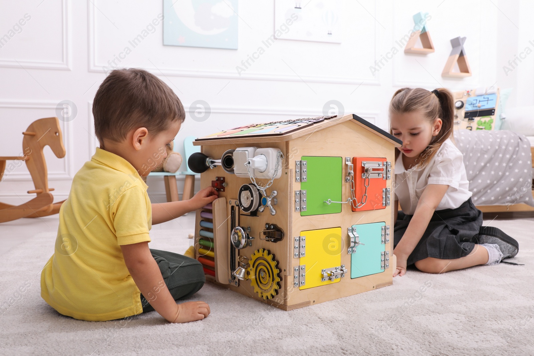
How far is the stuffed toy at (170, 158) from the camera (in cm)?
215.0
